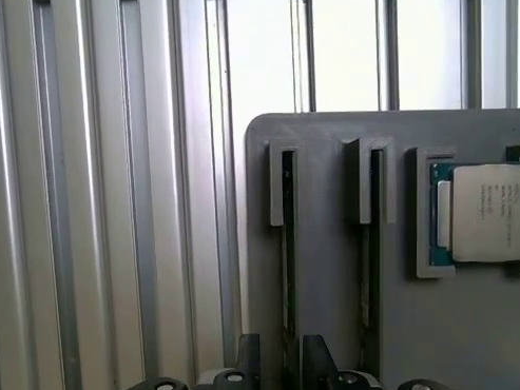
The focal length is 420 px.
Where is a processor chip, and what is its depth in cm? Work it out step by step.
Position in the image: (494, 200)
Opposite edges: (494, 164), (494, 261)
Size in the image = 261 - 164 = 97 px
Real size ≈ 4.2 cm
Depth = focal length × real size / size in the image = 420 × 4.2 / 97 = 18.2 cm
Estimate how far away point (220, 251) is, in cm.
20.1
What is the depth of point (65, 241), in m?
0.202
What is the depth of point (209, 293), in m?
0.202
